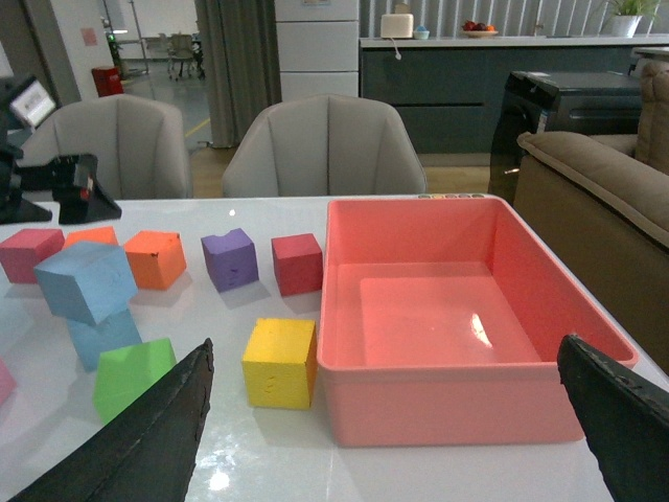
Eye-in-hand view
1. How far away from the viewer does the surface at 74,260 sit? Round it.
I'd estimate 16 inches.
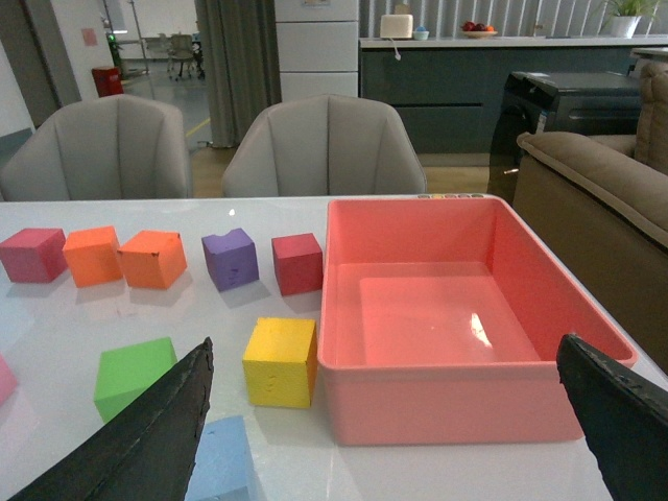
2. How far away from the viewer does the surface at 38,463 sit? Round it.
I'd estimate 14 inches.
